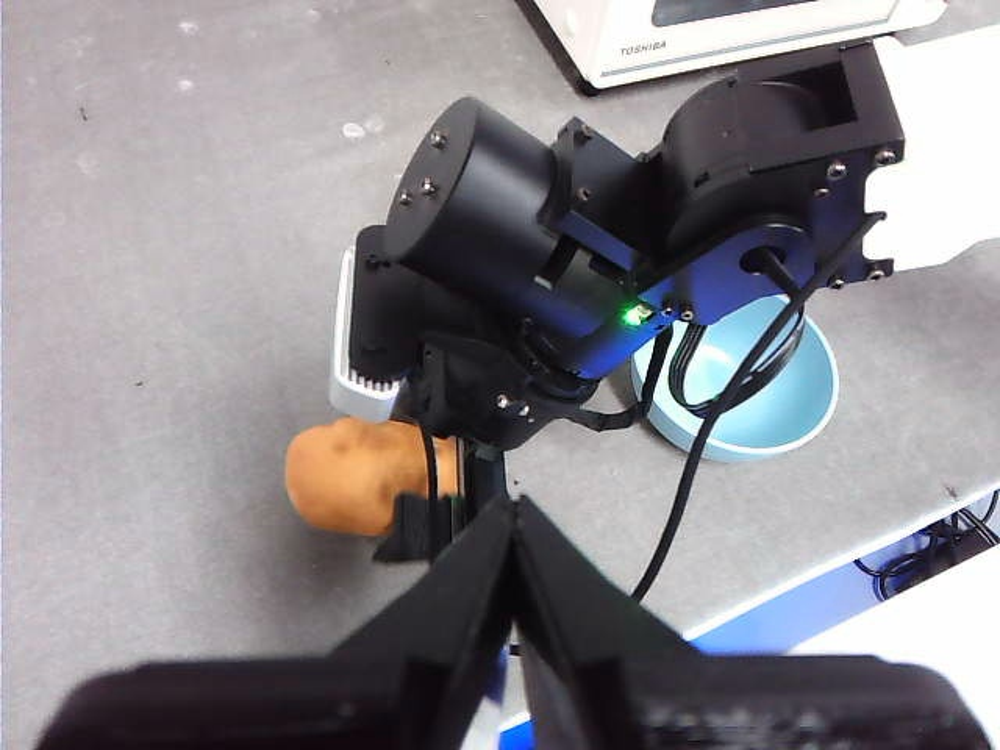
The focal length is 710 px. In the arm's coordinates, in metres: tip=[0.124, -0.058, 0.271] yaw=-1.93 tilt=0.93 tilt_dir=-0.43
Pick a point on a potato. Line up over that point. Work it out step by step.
Potato: at (347, 477)
Going straight down, the gripper lands at: (467, 730)
Gap right in the image ≈ -0.064 m
Gap up in the image ≈ 0.104 m
Image right, in the arm's axes = (cos(yaw), sin(yaw)) = (cos(-1.93), sin(-1.93)) = (-0.352, -0.936)
Image up, in the arm's axes = (-sin(yaw), cos(yaw)) = (0.936, -0.352)
Move = gap right × image right + gap up × image up = -0.064 × (-0.352, -0.936) + 0.104 × (0.936, -0.352) = (0.120, 0.023) m
Goal = tip + move = (0.124, -0.058) + (0.120, 0.023) = (0.244, -0.035) m
Distance to move = √(0.120² + 0.023²) = 0.122 m
Already lined up (within 0.02 m)? 0.122 ≥ 0.02, so no
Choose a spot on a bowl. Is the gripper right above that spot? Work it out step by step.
Bowl: at (783, 408)
Going straight down, the gripper lands at: (467, 730)
Gap right in the image ≈ 0.182 m
Gap up in the image ≈ 0.170 m
Image right, in the arm's axes = (cos(yaw), sin(yaw)) = (cos(-1.93), sin(-1.93)) = (-0.352, -0.936)
Image up, in the arm's axes = (-sin(yaw), cos(yaw)) = (0.936, -0.352)
Move = gap right × image right + gap up × image up = 0.182 × (-0.352, -0.936) + 0.170 × (0.936, -0.352) = (0.095, -0.230) m
Goal = tip + move = (0.124, -0.058) + (0.095, -0.230) = (0.219, -0.288) m
Distance to move = √(0.095² + (-0.230)²) = 0.249 m
Lined up (within 0.02 m)? 0.249 ≥ 0.02, so no
